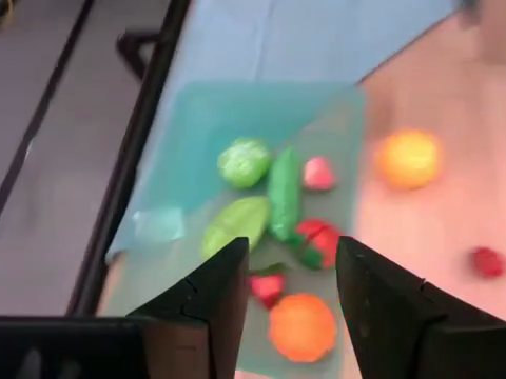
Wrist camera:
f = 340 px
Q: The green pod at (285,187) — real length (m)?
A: Roughly 0.089 meters at its longest.
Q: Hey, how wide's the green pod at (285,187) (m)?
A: Approximately 0.031 meters.
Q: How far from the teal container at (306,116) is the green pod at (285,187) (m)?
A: 0.091 meters or so.
